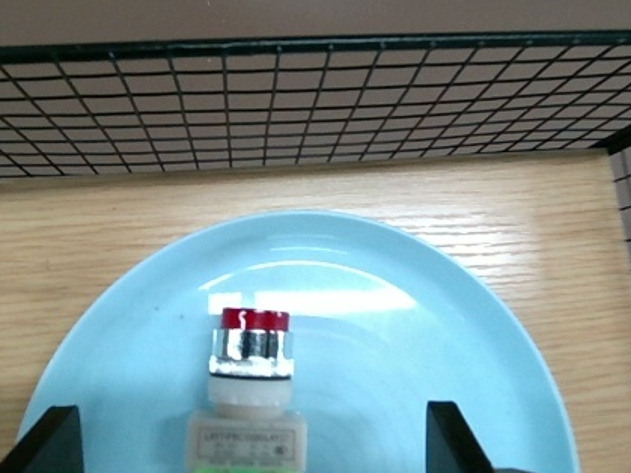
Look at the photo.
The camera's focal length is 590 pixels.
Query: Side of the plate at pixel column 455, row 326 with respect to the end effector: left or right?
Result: right
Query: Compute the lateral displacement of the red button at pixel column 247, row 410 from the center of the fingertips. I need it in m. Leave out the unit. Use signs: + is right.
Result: -0.005
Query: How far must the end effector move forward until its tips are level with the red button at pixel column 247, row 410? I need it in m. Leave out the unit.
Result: 0.022
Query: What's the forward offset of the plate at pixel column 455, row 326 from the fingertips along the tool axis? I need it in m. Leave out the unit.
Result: 0.055
